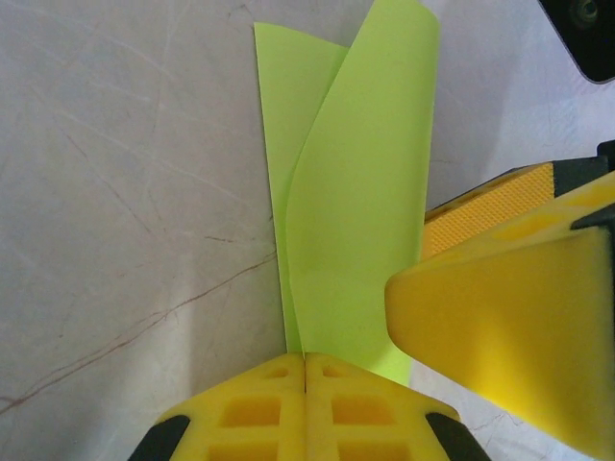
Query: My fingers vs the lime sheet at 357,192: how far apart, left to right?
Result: Right 1.5 centimeters.
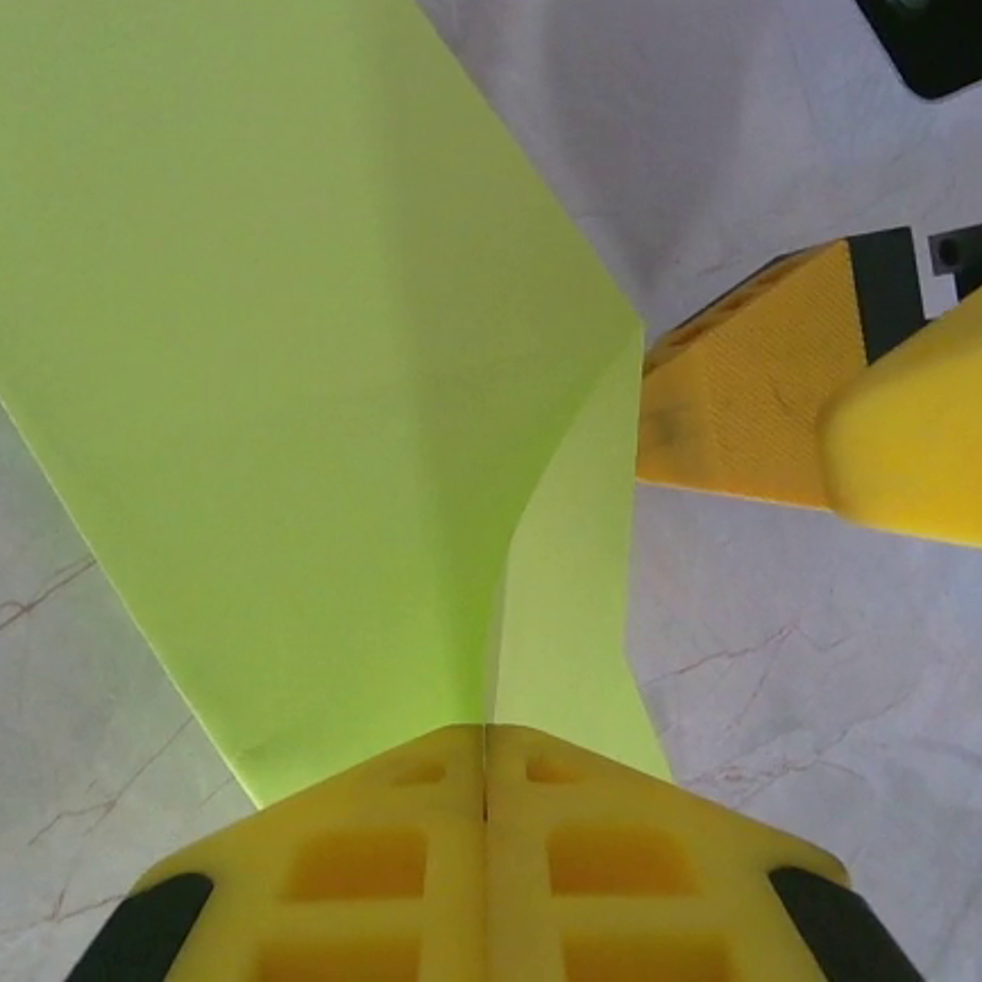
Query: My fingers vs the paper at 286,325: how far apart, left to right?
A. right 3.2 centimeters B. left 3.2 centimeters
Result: B
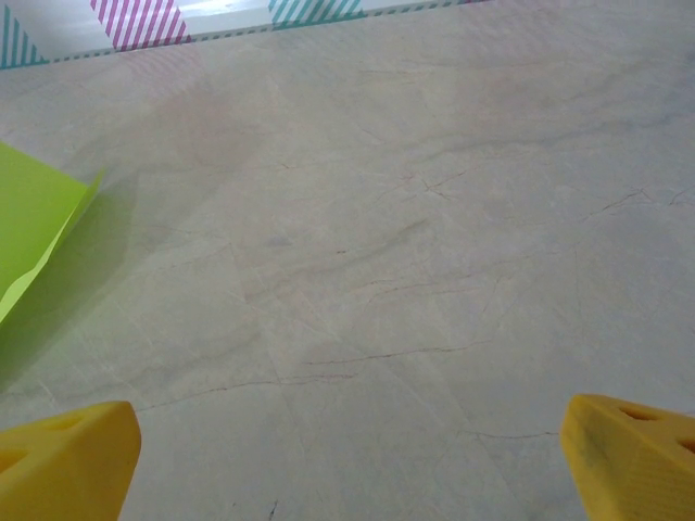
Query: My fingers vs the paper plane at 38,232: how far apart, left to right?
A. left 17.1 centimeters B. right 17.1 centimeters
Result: A
